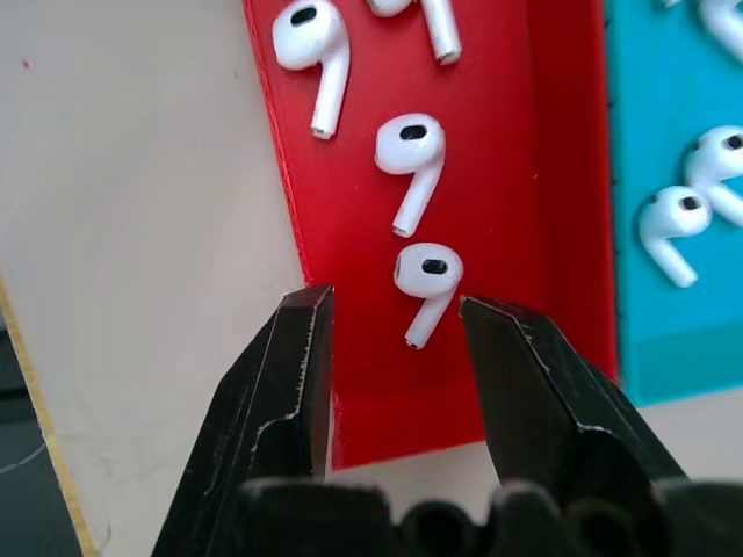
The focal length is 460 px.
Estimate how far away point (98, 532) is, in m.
0.14
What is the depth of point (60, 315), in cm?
12.5
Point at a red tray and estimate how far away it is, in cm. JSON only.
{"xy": [519, 203], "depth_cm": 12.9}
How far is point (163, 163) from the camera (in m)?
0.12
